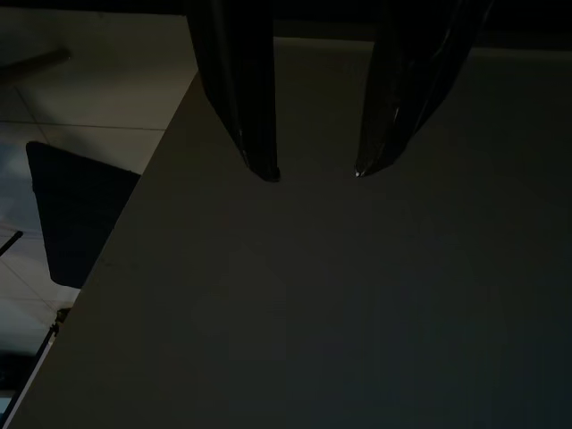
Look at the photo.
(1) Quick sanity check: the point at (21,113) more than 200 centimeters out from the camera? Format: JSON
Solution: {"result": false}
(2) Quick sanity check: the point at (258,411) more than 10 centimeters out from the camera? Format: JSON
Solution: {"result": true}
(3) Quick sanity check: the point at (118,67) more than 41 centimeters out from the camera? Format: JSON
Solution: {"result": true}
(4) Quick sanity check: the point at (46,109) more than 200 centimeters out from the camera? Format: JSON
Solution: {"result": false}
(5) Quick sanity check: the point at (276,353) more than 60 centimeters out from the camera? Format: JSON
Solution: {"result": false}
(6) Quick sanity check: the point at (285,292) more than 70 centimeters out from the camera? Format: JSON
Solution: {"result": false}
